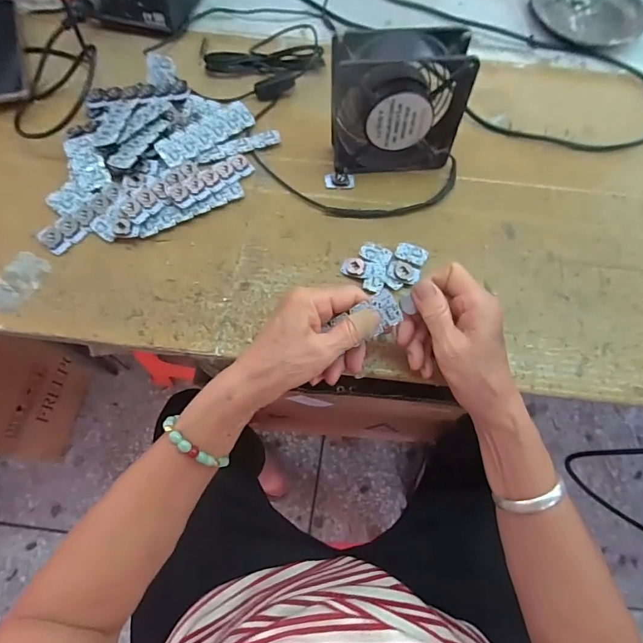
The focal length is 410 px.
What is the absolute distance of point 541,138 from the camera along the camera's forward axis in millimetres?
460

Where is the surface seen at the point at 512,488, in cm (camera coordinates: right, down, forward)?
(15.3, 13.3, 31.3)

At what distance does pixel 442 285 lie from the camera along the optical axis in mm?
318

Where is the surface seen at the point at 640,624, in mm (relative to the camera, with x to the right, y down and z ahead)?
(759, 721, 899)

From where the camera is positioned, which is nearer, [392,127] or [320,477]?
[392,127]

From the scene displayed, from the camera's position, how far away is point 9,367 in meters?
0.85

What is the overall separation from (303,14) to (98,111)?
285mm

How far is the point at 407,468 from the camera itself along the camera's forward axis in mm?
1048

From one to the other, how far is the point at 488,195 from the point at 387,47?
170 millimetres

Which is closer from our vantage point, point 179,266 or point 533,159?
point 179,266

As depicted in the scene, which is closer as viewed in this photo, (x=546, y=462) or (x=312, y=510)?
(x=546, y=462)

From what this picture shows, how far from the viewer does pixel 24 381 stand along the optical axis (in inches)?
36.01

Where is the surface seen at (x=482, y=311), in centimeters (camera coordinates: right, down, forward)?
(11.9, -0.7, 29.5)

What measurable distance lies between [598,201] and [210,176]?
40.7 cm

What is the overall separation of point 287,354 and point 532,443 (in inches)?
7.79

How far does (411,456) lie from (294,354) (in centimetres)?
87.5

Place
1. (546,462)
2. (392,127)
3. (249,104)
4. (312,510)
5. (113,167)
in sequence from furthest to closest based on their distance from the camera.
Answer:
(312,510)
(249,104)
(113,167)
(392,127)
(546,462)

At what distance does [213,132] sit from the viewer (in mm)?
449

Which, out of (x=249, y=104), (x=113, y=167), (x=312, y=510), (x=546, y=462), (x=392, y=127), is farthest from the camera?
(x=312, y=510)

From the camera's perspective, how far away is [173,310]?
380mm

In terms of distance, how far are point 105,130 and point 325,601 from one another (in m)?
0.49

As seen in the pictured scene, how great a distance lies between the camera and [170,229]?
16.26 inches

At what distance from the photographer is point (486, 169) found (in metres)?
0.44
